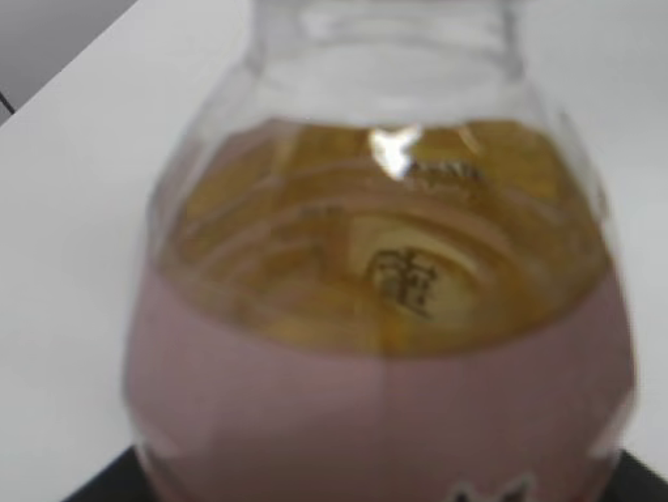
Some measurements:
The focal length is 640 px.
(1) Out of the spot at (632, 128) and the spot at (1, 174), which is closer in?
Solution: spot at (632, 128)
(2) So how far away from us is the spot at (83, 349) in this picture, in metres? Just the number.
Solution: 0.283
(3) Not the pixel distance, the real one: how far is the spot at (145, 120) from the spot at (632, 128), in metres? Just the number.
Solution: 0.267
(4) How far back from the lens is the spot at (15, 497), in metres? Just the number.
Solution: 0.246
